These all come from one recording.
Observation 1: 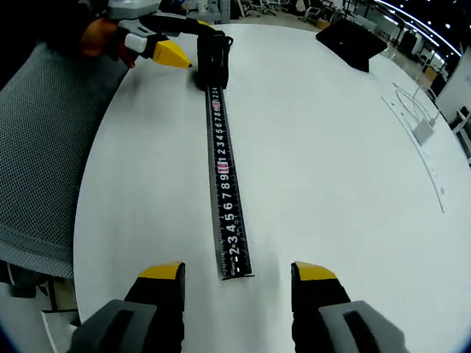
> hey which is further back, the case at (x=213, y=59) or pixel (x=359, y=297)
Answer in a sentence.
The case at (x=213, y=59) lies farther out.
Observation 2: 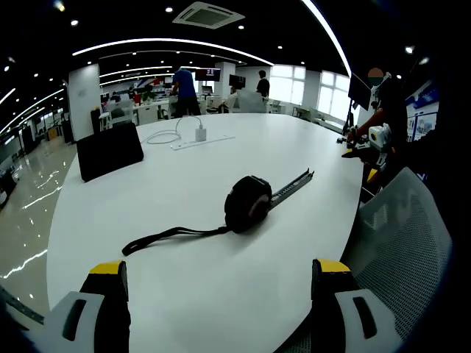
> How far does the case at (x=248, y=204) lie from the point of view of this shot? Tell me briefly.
226 mm from the camera.
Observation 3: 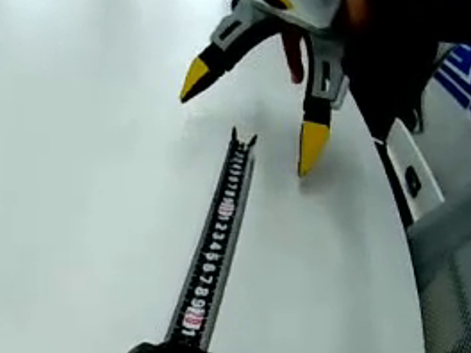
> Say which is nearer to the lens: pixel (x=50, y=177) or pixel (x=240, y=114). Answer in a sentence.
Pixel (x=50, y=177) is closer.
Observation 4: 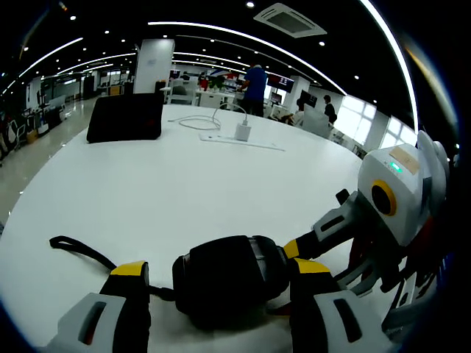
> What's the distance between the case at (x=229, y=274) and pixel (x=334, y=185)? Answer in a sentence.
My estimate is 470 mm.
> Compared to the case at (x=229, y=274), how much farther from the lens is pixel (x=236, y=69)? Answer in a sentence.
Pixel (x=236, y=69) is farther by 5006 mm.
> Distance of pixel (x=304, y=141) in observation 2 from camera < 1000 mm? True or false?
true
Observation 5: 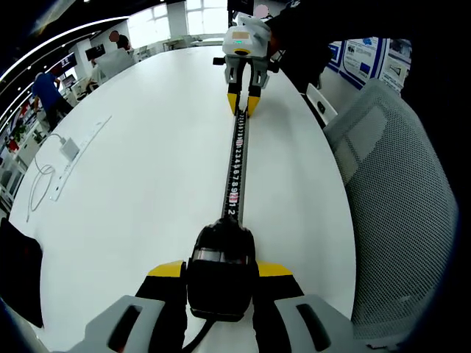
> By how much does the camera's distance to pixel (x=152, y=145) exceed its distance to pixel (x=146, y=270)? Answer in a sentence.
Pixel (x=152, y=145) sits 111 mm further back.
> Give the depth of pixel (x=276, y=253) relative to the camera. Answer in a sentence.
It's about 164 mm away.
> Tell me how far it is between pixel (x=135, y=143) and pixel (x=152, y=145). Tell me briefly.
45 mm
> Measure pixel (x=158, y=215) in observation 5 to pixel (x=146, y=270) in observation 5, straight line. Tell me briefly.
Straight line: 74 mm.
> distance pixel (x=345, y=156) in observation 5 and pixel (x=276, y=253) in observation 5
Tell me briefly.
Straight line: 250 mm.
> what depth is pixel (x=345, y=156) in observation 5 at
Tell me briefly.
Approximately 252 mm.
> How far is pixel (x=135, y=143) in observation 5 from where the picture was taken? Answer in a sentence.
That's 267 mm.
